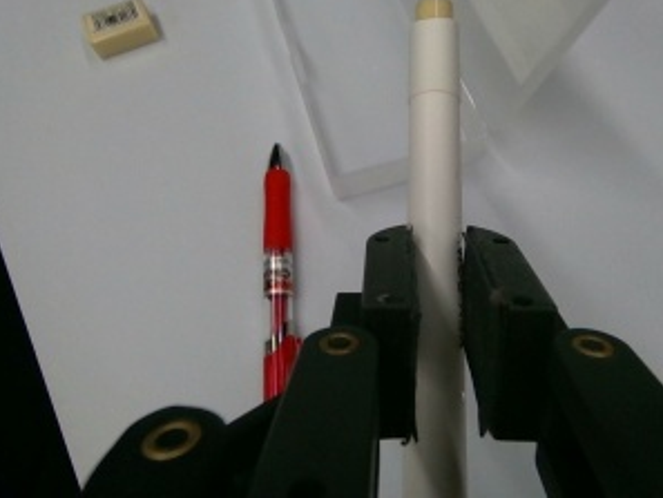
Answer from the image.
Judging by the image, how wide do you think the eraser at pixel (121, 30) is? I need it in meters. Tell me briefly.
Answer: The eraser at pixel (121, 30) is roughly 0.032 meters across.
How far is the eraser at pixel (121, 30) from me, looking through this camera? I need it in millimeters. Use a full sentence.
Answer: The camera is separated from the eraser at pixel (121, 30) by 250 millimeters.
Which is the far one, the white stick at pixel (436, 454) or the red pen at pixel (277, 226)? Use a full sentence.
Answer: Comparing how far the white stick at pixel (436, 454) and the red pen at pixel (277, 226) are from the camera, the farther is the red pen.
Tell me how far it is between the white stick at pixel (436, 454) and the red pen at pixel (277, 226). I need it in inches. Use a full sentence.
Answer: The straight-line distance between the white stick at pixel (436, 454) and the red pen at pixel (277, 226) is 5.2 inches.
